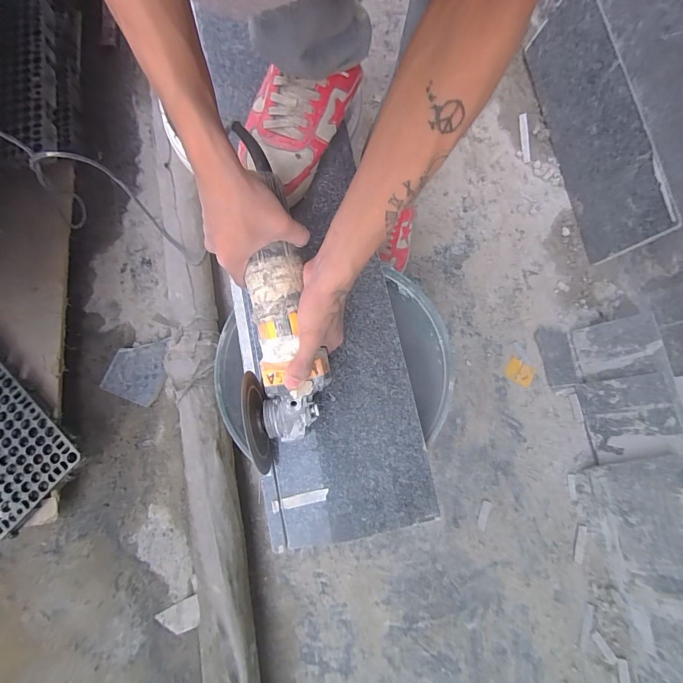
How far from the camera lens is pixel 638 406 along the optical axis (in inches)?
26.67

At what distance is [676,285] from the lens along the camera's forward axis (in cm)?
67.3

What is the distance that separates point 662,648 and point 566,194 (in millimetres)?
925

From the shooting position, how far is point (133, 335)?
77.7 cm

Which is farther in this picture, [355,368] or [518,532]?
[518,532]

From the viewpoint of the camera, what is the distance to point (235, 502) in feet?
2.17

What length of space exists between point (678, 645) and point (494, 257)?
2.620 feet

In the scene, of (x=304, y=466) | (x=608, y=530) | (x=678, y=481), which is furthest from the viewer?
(x=608, y=530)

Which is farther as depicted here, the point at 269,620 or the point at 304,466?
the point at 269,620

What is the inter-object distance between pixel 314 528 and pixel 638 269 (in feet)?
2.70

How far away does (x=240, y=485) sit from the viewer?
2.295ft

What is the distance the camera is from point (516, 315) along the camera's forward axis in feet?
2.58

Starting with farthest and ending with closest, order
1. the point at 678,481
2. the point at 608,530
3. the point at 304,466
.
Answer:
the point at 608,530 > the point at 678,481 > the point at 304,466

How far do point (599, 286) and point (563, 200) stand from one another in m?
0.22

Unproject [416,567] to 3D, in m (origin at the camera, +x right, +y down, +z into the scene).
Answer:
(0.148, 0.446, 0.693)

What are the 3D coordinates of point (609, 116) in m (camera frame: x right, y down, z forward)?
(0.550, -0.463, 0.721)

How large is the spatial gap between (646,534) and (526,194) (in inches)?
29.13

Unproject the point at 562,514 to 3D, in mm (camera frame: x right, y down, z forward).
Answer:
(453, 355, 721)

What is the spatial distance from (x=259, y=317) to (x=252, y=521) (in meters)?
0.52

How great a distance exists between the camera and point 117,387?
2.341 ft

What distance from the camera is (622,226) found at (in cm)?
72.8

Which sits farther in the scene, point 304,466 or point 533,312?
point 533,312

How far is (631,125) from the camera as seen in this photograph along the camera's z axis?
68.7 centimetres
